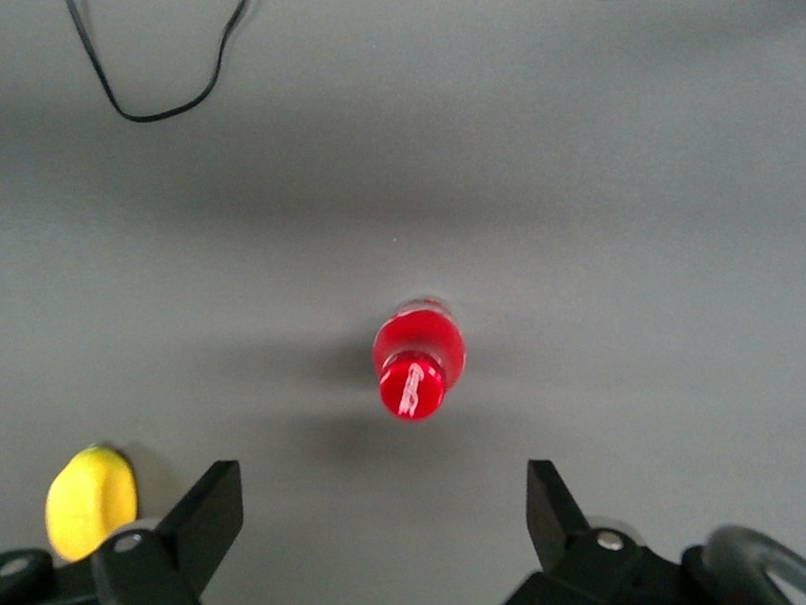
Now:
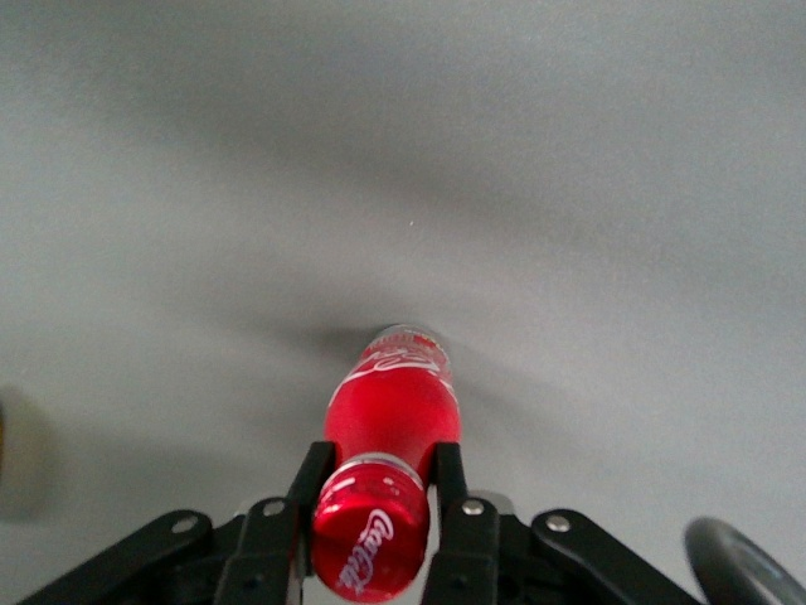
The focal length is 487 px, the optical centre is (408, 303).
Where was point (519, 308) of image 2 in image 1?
[491, 279]
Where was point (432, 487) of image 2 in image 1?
moved
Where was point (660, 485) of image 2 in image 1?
[641, 387]
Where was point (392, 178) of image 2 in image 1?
[371, 211]
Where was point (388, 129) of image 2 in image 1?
[359, 177]
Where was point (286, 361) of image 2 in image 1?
[330, 366]
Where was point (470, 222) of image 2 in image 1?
[437, 227]
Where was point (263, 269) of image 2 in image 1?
[296, 302]
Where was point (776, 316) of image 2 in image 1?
[688, 233]
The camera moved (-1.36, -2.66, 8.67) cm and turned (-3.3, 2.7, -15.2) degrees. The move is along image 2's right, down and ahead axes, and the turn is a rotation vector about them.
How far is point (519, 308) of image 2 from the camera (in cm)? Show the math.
Match in image 1: (491, 279)
Lens distortion: small
Corrected for the turn = (491, 279) rotated by (3.3, -2.7, 15.2) degrees = (475, 271)
Parallax in x = 475 - 519 = -44 px
Pixels from centre = 475 - 408 = 67 px
Depth = (focal length * move right - pixels from centre * move ahead) / parallax = (487 * (-1.36) - 67 * 8.67) / (-44) = (-662.32 - 580.89) / (-44) = -1243.21 / (-44) = 28.3 cm
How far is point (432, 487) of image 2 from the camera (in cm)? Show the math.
Match in image 1: it moved, so can't triangulate
Depth by eye ≈ 15.3 cm
